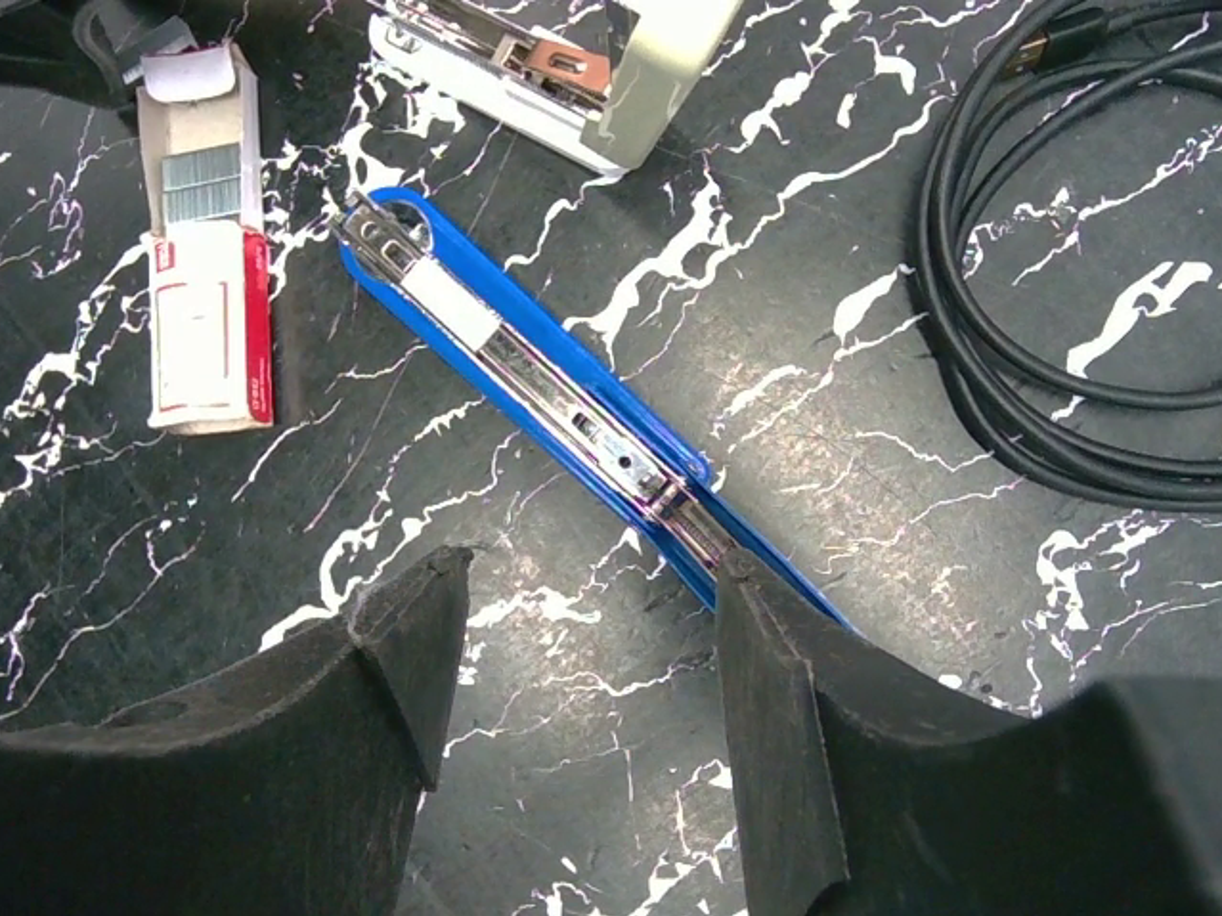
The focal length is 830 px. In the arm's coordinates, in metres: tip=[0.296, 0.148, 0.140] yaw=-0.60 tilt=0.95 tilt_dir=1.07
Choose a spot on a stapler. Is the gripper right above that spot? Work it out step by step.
Stapler: pixel (523, 58)
Where the gripper would land: (646, 547)
Error right in the image ≈ -0.035 m
Error up in the image ≈ 0.152 m
Image right, in the arm's axes = (cos(yaw), sin(yaw)) = (cos(-0.60), sin(-0.60)) = (0.825, -0.565)
Image up, in the arm's axes = (-sin(yaw), cos(yaw)) = (0.565, 0.825)
Move = error right * image right + error up * image up = -0.035 * (0.825, -0.565) + 0.152 * (0.565, 0.825) = (0.057, 0.145) m
New position = tip + move = (0.296, 0.148) + (0.057, 0.145) = (0.353, 0.293) m
Length of the move = sqrt(0.057^2 + 0.145^2) = 0.156 m
Lined up (within 0.02 m)? 0.156 >= 0.02, so no
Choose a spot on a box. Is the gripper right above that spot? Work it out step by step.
Box: pixel (196, 94)
Where the gripper would land: (646, 547)
Error right in the image ≈ -0.157 m
Error up in the image ≈ 0.159 m
Image right, in the arm's axes = (cos(yaw), sin(yaw)) = (cos(-0.60), sin(-0.60)) = (0.825, -0.565)
Image up, in the arm's axes = (-sin(yaw), cos(yaw)) = (0.565, 0.825)
Move = error right * image right + error up * image up = -0.157 * (0.825, -0.565) + 0.159 * (0.565, 0.825) = (-0.040, 0.220) m
New position = tip + move = (0.296, 0.148) + (-0.040, 0.220) = (0.256, 0.368) m
Length of the move = sqrt((-0.040)^2 + 0.220^2) = 0.224 m
Lined up (within 0.02 m)? 0.224 >= 0.02, so no
